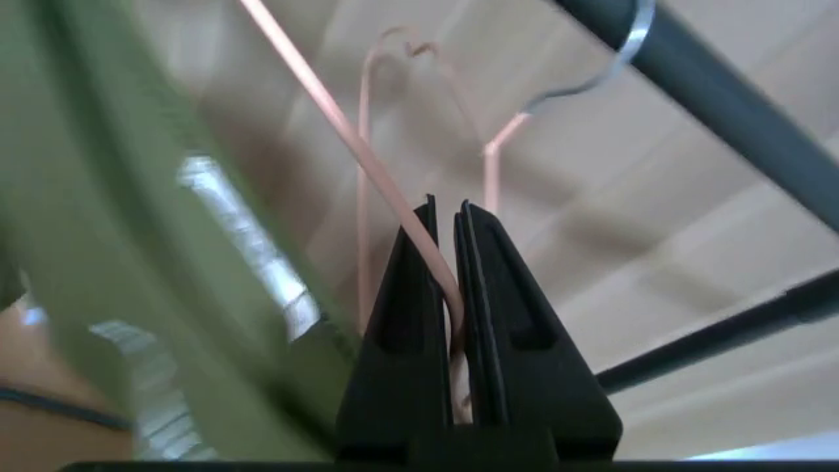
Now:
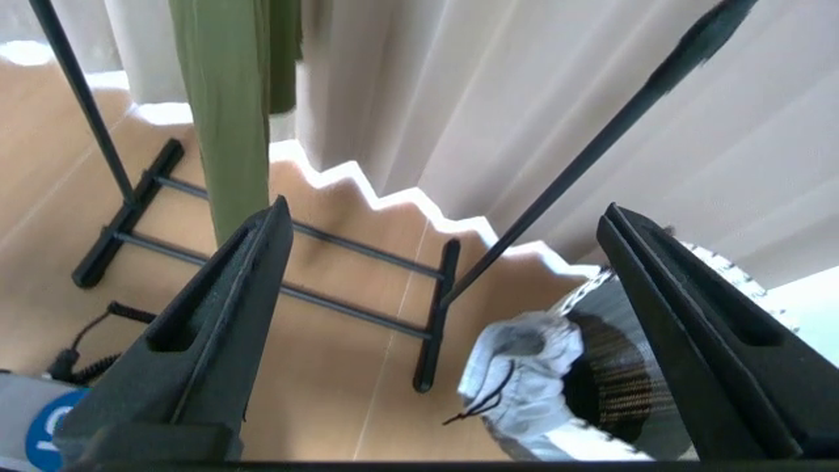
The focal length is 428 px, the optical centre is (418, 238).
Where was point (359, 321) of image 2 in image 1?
out of view
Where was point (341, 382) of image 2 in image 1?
out of view
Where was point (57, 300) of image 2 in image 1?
out of view
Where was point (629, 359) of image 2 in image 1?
out of view
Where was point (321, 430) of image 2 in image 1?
out of view
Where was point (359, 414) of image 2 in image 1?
out of view
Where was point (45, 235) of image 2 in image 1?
out of view
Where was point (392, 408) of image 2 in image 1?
out of view
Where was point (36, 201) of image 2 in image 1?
out of view
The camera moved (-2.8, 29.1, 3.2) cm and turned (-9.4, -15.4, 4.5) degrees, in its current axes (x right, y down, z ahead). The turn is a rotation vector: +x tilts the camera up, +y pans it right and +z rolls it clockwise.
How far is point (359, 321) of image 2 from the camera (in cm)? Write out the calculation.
Match in image 1: out of view, so can't triangulate
Estimated depth ≈ 95.2 cm
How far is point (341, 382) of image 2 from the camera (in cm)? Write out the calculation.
Match in image 1: out of view, so can't triangulate
Estimated depth ≈ 88.9 cm
